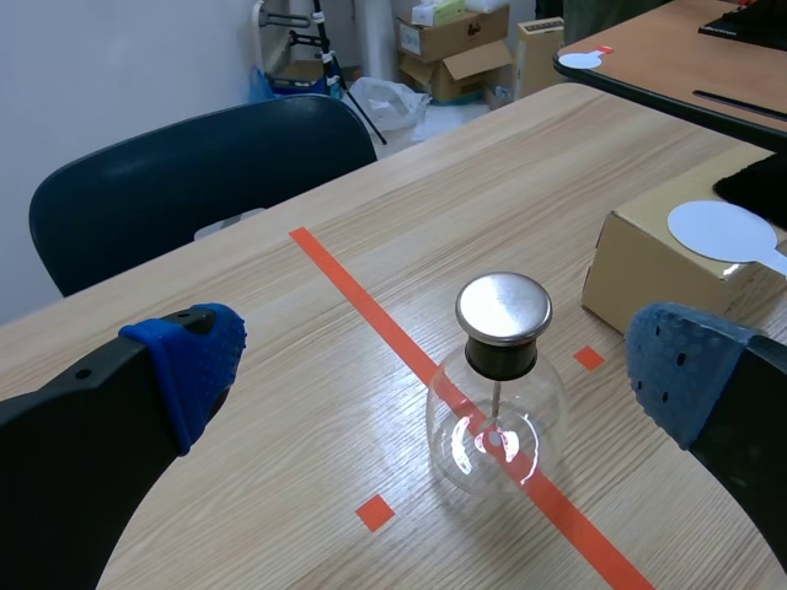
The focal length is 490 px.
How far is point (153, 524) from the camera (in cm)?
33.9
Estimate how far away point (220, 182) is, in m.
0.624
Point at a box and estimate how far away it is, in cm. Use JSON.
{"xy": [474, 30], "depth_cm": 205.2}
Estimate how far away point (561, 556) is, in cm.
30.5
